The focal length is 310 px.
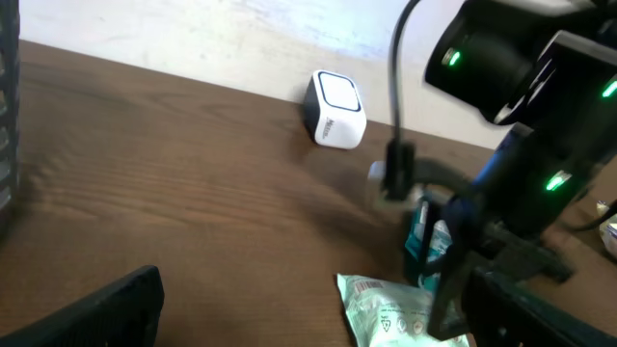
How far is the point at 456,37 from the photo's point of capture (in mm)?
207

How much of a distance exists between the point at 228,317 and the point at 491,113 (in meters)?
0.244

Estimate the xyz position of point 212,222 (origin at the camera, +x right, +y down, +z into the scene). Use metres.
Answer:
(-0.098, 0.048, 0.310)

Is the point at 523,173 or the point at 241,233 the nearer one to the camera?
the point at 523,173

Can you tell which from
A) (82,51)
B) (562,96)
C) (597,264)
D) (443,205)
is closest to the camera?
(562,96)

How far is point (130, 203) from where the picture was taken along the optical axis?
29.3 cm

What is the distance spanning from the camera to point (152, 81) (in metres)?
0.491

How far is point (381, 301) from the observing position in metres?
0.261

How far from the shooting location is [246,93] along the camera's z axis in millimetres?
579

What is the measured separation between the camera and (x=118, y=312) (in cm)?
7.5

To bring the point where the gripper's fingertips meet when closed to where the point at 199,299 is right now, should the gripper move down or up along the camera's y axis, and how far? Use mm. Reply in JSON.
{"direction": "down", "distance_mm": 65}

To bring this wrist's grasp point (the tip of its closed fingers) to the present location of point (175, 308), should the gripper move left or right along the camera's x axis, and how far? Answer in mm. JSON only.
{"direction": "left", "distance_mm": 100}

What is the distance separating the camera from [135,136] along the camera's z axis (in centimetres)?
37.3

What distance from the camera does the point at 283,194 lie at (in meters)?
0.386

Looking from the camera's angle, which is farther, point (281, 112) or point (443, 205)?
point (281, 112)

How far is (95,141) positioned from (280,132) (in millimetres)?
251

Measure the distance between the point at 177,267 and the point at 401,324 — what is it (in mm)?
193

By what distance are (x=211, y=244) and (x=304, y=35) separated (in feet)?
1.355

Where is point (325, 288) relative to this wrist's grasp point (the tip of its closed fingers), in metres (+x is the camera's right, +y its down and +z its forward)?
(0.015, 0.075, 0.201)

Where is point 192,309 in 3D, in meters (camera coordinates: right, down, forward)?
(-0.090, 0.103, 0.236)

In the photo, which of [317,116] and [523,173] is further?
[317,116]

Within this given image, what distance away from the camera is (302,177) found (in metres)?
0.428

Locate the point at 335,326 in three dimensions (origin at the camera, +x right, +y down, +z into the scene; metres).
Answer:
(0.021, 0.131, 0.268)

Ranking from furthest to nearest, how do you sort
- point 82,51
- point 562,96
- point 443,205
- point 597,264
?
point 597,264 > point 82,51 > point 443,205 > point 562,96

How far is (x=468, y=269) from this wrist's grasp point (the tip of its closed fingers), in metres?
0.147

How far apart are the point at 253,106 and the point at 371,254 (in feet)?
1.082

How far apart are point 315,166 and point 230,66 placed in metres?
0.248
